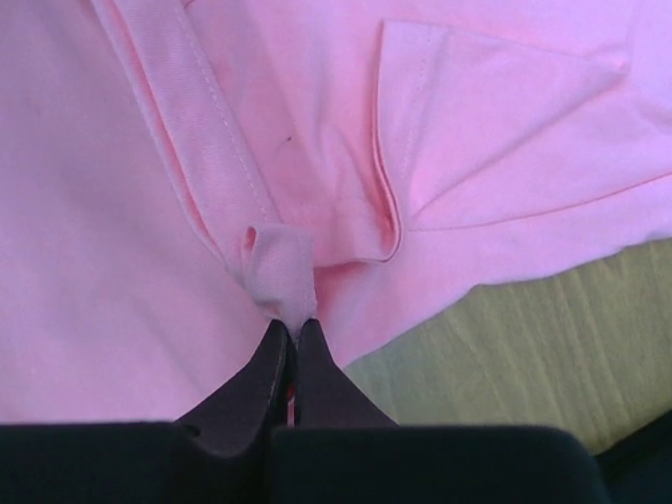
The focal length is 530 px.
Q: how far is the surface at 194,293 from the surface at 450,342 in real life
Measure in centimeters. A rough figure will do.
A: 11 cm.
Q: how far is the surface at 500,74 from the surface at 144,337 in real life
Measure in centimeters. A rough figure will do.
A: 17 cm.
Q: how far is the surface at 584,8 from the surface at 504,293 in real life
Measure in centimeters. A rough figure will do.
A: 11 cm.
